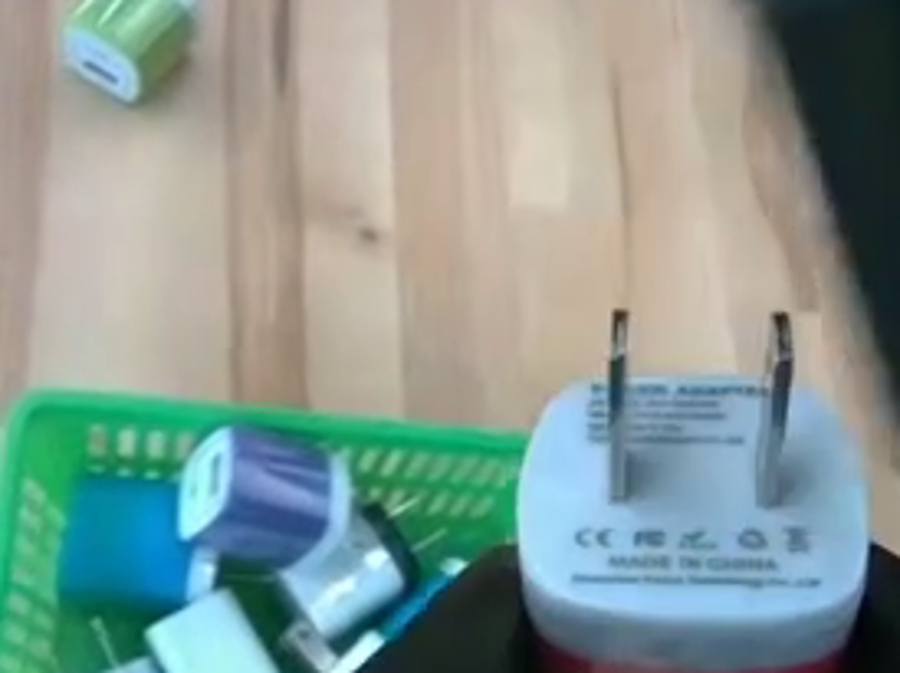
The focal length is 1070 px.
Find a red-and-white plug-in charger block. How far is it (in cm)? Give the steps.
Pixel: (691, 595)
Opposite edges: (520, 571), (865, 571)
Apparent size = 865 − 520 = 345 px
True size ≈ 2.7 cm
Distance from the camera = focal length × true size ÷ apparent size = 1070 × 2.7 ÷ 345 = 8.4 cm
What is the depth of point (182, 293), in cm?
33.8
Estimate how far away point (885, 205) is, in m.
0.06
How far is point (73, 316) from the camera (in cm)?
32.2
